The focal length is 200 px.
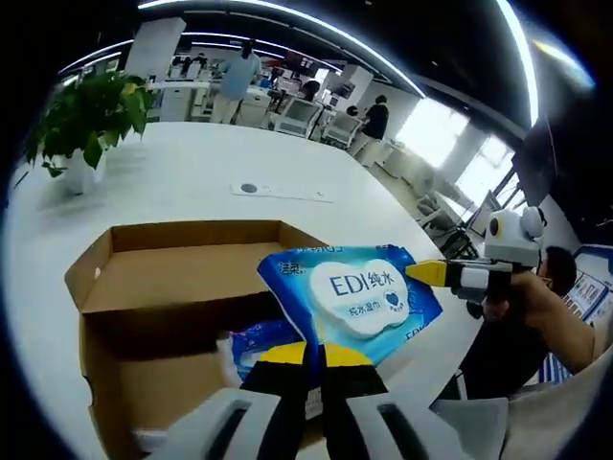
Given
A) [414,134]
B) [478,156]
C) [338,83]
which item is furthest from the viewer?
[414,134]

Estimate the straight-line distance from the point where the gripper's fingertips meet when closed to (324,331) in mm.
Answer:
9

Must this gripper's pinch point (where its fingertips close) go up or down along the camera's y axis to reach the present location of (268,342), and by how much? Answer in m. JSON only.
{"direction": "down", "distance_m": 0.051}

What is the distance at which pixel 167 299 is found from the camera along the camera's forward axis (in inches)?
5.88

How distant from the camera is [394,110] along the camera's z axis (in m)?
4.21

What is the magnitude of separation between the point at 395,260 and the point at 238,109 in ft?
9.68

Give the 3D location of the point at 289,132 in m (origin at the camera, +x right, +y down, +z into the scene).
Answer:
(-0.328, -1.460, 2.205)

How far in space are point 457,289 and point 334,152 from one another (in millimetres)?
1005

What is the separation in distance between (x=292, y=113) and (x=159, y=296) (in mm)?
2466

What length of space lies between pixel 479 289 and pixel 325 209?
0.44 meters

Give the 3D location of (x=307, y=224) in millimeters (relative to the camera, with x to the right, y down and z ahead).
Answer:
(-19, -57, 462)

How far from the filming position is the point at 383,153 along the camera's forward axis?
400.6cm

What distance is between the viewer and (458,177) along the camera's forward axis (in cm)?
336.5

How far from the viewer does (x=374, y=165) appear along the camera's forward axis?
4.36m

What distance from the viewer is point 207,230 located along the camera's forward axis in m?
0.28

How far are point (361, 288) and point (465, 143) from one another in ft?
16.22

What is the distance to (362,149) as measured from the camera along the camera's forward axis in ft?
10.78

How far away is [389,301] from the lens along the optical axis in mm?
165

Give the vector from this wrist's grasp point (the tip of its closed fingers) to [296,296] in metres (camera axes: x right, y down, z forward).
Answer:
(-0.011, -0.019, 0.009)

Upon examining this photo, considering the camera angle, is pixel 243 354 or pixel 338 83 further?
pixel 338 83

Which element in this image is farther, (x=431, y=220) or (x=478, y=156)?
(x=478, y=156)

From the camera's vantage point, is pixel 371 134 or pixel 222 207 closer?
pixel 222 207

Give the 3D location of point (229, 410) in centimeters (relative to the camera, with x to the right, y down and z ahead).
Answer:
(-2.7, 5.1, 4.4)

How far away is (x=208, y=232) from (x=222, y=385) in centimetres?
22.1

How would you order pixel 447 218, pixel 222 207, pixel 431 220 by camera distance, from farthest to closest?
pixel 431 220 > pixel 447 218 > pixel 222 207

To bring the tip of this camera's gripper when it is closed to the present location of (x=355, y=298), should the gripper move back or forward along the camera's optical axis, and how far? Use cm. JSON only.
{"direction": "forward", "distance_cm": 2.6}

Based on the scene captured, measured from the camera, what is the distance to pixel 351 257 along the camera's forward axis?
17.7 cm
